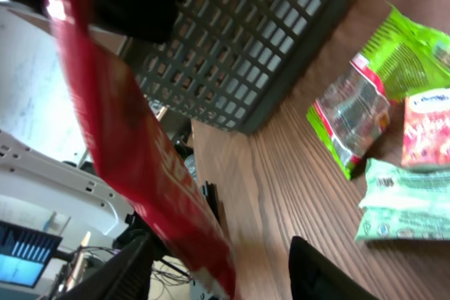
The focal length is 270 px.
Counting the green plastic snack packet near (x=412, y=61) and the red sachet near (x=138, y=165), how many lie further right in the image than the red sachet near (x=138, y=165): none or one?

One

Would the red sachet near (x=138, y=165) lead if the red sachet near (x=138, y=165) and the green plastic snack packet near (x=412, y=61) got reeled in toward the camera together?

Yes

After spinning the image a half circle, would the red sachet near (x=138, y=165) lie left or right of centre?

Right

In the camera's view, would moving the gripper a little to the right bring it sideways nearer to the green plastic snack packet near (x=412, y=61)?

Yes

